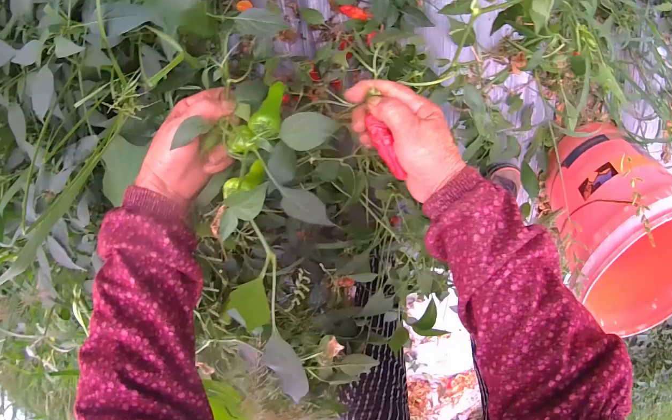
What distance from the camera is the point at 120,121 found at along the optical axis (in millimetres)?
268

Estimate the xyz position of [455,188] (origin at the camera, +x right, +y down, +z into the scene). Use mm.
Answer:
(97, -17, 257)

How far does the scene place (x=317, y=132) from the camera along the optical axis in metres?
0.23

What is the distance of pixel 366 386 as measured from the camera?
17.00 inches

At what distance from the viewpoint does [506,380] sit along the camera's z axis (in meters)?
0.21

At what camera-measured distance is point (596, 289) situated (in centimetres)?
45.5

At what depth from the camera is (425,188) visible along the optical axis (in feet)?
0.92

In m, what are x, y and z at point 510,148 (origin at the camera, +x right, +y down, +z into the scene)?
(0.292, -0.102, 0.497)

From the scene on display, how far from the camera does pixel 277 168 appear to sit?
10.18 inches

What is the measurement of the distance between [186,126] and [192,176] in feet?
0.20

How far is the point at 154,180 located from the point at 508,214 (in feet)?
1.02

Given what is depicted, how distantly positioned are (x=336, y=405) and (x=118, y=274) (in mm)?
334

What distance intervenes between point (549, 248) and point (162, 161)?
33.7 cm

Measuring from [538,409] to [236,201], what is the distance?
26.0 cm

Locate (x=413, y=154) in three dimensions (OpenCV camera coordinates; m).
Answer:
(0.063, -0.045, 0.262)

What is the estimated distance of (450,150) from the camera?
0.854 ft

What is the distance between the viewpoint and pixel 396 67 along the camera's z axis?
1.386ft
